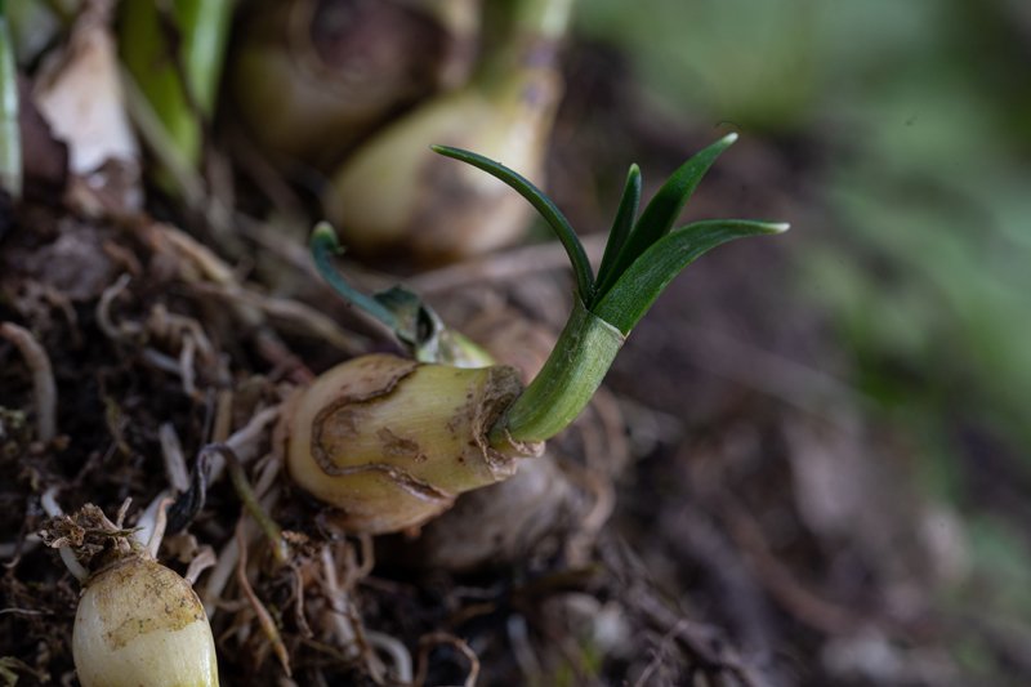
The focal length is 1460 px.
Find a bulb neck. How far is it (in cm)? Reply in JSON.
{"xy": [562, 380], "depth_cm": 16.2}
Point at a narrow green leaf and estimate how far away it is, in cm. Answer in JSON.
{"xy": [669, 266], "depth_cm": 15.8}
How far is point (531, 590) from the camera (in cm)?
21.8
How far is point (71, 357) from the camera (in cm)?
20.8
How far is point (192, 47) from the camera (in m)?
0.238
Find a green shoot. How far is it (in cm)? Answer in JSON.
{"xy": [614, 286], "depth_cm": 16.0}
